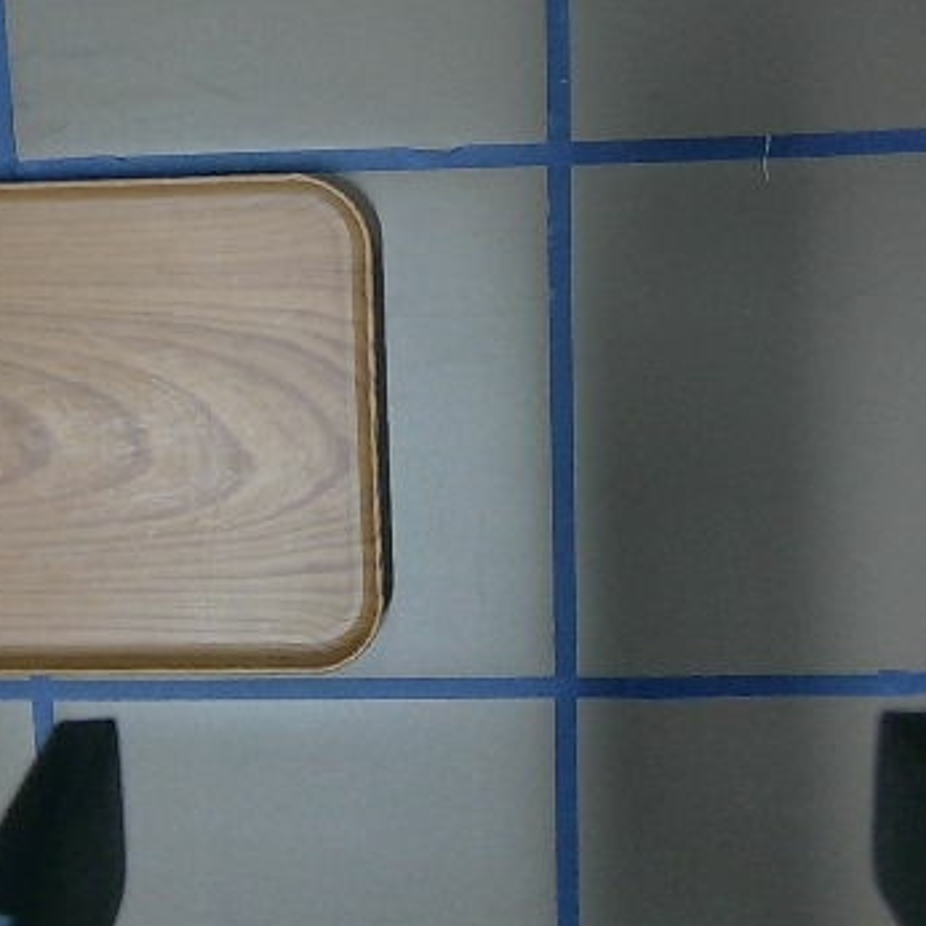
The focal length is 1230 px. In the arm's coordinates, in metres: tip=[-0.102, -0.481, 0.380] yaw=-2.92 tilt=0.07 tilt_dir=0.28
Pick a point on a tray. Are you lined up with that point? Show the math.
Tray: at (44, 430)
Going straight down, the gripper lands at: (483, 335)
Offset right in the image: about -0.197 m
Offset up in the image: about -0.044 m
Image right, in the arm's axes = (cos(yaw), sin(yaw)) = (cos(-2.92), sin(-2.92)) = (-0.976, -0.220)
Image up, in the arm's axes = (-sin(yaw), cos(yaw)) = (0.220, -0.976)
Move = offset right * image right + offset up * image up = -0.197 * (-0.976, -0.220) + (-0.044) * (0.220, -0.976) = (0.183, 0.086) m
Target = tip + move = (-0.102, -0.481) + (0.183, 0.086) = (0.081, -0.395) m
Length of the move = sqrt(0.183^2 + 0.086^2) = 0.202 m
Lined up (within 0.02 m)? 0.202 >= 0.02, so no
